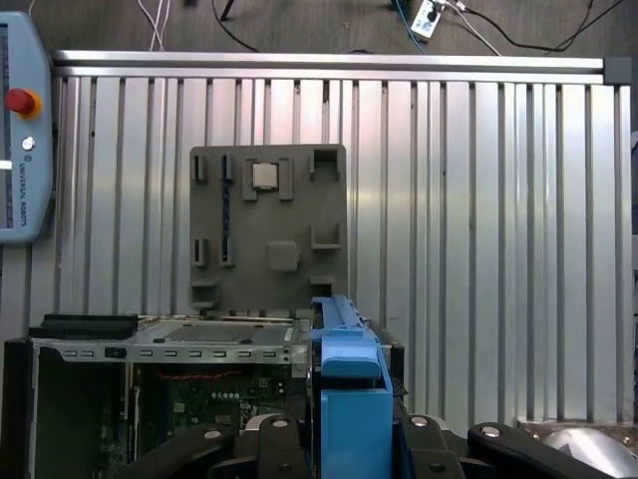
Does the grey fixture plate stretch wider than 10 cm? (yes/no) Yes
From the camera's point of view, is the grey fixture plate or the disk farther away? The grey fixture plate
